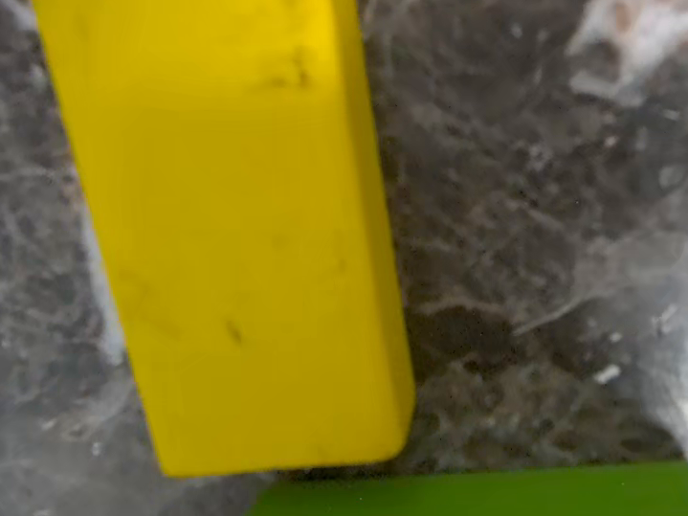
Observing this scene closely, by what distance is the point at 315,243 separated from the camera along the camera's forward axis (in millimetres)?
69

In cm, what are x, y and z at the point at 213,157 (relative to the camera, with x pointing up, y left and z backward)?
(1.0, 1.2, -7.0)

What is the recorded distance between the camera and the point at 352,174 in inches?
2.67

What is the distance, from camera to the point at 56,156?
9.1 centimetres

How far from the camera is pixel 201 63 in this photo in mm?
67

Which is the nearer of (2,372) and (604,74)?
(604,74)

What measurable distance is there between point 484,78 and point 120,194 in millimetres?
42

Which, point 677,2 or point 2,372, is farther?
point 2,372

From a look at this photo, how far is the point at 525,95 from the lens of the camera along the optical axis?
0.074 m

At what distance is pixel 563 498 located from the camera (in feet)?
0.246

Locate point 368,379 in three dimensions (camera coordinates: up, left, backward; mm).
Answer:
(-13, -3, -72)

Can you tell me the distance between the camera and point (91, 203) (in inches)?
2.93

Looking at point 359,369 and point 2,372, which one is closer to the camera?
point 359,369

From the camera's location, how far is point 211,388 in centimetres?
7.7

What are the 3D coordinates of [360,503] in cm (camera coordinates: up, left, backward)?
(-2.9, -0.3, -8.3)

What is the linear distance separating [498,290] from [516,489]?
0.024m

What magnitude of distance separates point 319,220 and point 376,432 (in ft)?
0.077

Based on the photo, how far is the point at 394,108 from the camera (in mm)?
78

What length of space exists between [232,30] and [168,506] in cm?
6.8

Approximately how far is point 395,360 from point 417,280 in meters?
0.012

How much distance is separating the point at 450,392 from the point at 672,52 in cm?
4.9
